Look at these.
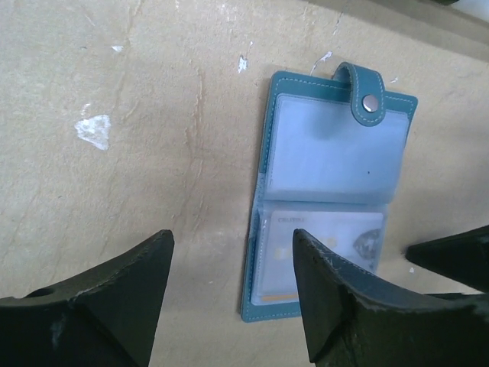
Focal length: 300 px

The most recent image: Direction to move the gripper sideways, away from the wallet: left.
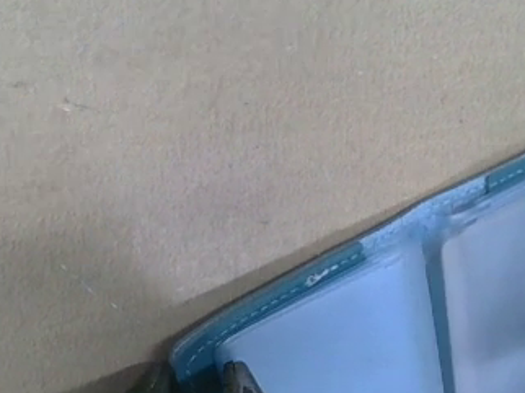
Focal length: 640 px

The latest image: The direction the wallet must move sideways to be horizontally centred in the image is left.
